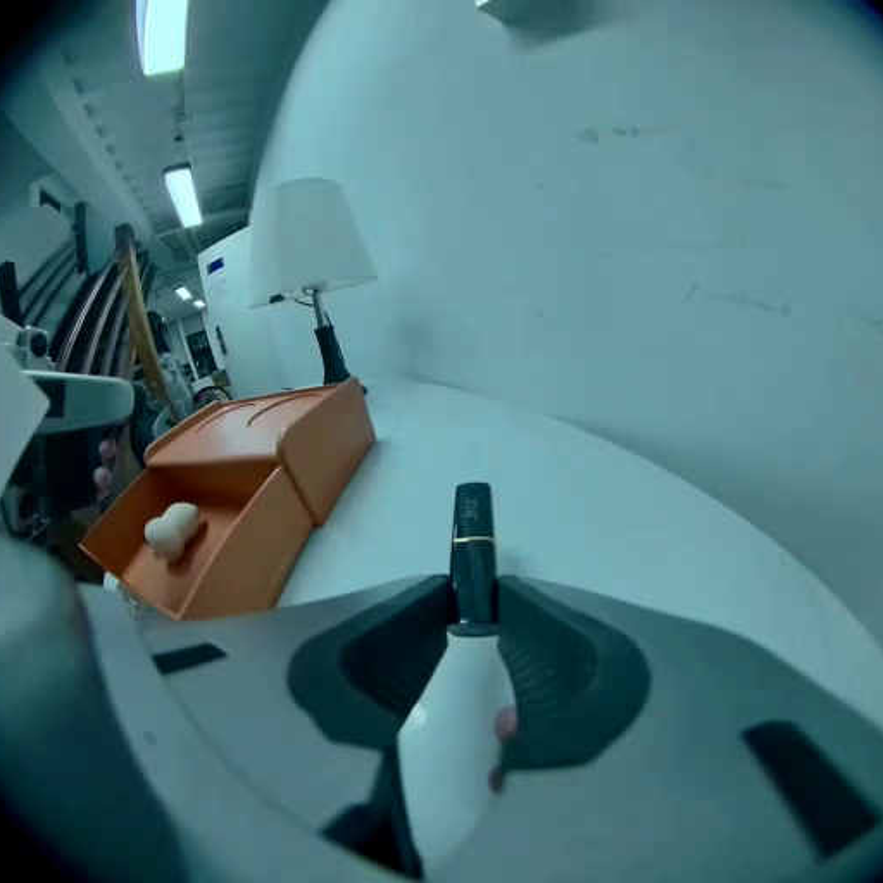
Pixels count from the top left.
(1) How far should the jaws open to grab the tube near 469,549? Measure in mm.
Solution: 20
(2) Could you tell me how long the tube near 469,549 is in the real world? Measure in mm.
Solution: 71
(3) depth of the tube near 469,549
Measure in mm.
Solution: 115
